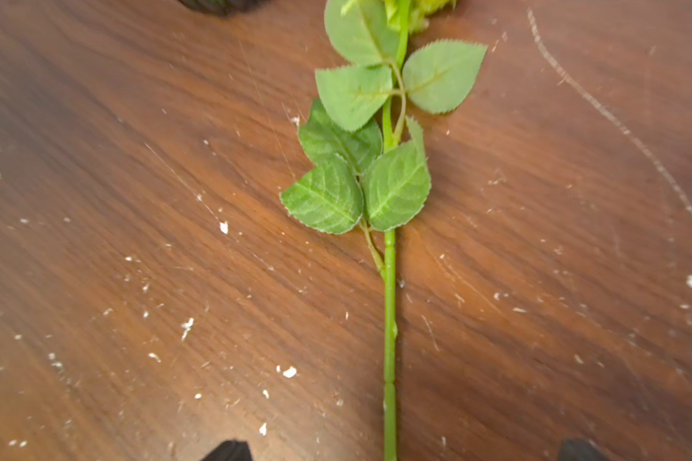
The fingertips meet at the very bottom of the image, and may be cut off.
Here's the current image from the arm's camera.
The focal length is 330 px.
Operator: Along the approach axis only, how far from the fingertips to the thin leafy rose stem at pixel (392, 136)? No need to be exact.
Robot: 11 centimeters.
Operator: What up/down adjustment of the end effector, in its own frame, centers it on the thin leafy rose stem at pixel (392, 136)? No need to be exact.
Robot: Up by 7 centimeters.
